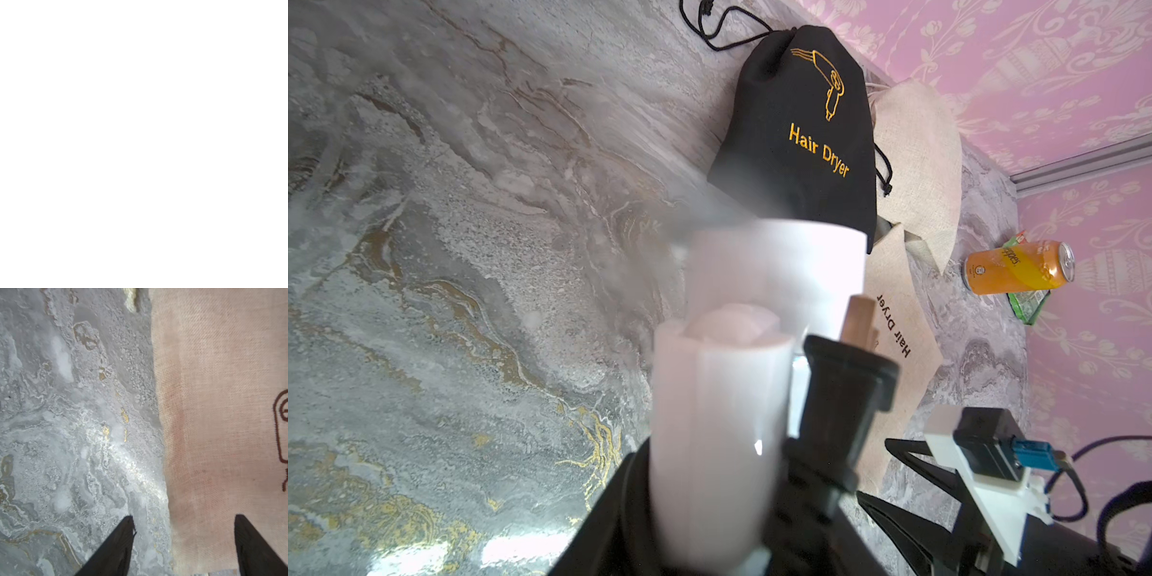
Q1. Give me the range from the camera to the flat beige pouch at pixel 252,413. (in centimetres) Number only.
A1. 11.1

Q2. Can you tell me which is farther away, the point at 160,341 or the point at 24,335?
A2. point at 24,335

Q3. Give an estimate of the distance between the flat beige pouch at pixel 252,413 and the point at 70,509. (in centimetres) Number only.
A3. 17.2

